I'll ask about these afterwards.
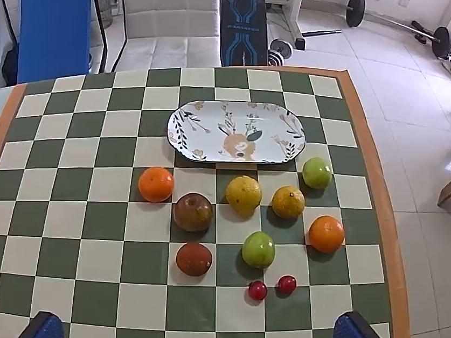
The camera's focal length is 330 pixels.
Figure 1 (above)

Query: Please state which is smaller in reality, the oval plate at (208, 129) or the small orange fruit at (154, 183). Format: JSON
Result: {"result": "small orange fruit"}
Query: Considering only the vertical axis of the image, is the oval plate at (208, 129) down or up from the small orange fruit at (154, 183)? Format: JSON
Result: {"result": "up"}
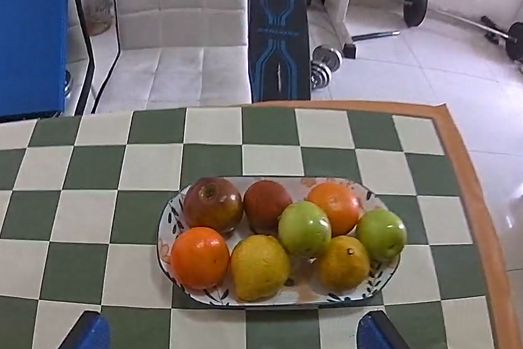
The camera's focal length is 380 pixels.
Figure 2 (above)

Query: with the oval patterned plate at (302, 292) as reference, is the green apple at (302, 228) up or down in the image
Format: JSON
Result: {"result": "up"}
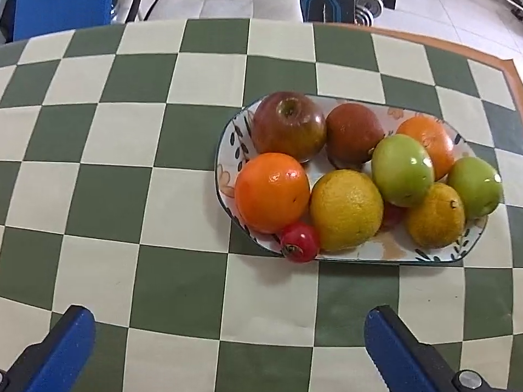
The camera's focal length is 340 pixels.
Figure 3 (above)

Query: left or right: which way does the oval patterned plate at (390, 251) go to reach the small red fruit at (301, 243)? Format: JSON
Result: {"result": "left"}
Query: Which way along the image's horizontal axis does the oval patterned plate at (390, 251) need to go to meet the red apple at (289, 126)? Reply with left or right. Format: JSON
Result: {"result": "left"}
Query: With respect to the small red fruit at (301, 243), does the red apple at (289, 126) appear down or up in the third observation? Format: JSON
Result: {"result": "up"}
